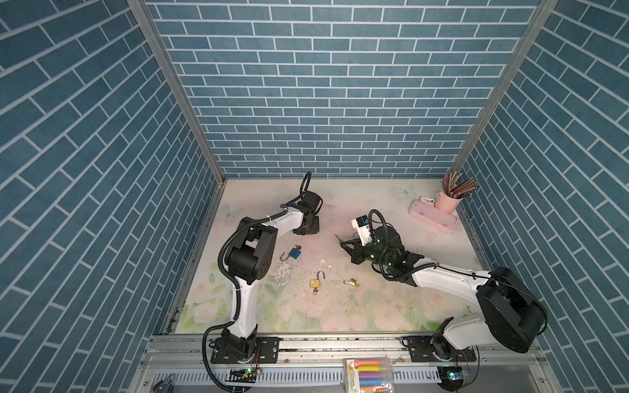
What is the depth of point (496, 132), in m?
0.948
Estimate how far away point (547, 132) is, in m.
0.730
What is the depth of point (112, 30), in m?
0.629
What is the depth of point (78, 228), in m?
0.549
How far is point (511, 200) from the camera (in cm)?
87.0
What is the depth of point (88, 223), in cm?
56.8
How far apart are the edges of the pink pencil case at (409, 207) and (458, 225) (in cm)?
21.2
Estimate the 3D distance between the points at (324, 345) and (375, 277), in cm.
29.2
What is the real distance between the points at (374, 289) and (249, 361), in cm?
46.5
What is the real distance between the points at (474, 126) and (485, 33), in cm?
36.2
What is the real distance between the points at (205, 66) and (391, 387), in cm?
118.7
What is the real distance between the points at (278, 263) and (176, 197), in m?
0.456
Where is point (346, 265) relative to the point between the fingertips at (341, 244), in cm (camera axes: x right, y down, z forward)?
2.5, 9.9, 9.6
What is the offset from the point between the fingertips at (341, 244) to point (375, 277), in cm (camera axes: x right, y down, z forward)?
13.1, 13.7, 6.4
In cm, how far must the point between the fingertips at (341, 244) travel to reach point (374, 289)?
21.3
